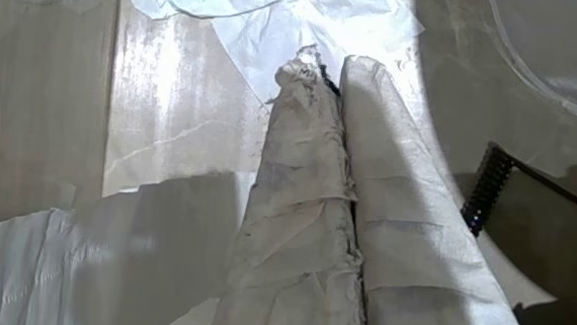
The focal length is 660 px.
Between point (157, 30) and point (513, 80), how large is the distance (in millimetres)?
334

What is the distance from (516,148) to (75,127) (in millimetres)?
393

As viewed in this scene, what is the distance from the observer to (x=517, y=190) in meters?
0.62

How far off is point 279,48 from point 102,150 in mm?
186

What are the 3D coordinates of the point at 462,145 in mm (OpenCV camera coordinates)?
(159, -17, 617)

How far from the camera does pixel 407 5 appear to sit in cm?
61.3

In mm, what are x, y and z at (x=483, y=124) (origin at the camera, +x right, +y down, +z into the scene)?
(179, -37, 618)

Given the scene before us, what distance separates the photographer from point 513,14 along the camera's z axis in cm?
58.7

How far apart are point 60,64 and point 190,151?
16.4 centimetres

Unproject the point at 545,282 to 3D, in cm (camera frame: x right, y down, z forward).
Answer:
(23.0, 10.8, 61.3)

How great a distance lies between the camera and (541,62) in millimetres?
589

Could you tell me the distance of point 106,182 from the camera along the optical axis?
60.8 cm

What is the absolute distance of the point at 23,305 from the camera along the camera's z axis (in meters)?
0.19

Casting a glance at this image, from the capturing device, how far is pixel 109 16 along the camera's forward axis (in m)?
0.58

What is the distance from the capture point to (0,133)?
393 mm

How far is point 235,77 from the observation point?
606mm

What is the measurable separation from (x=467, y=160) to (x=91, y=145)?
33.8cm

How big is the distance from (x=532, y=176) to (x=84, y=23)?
419mm
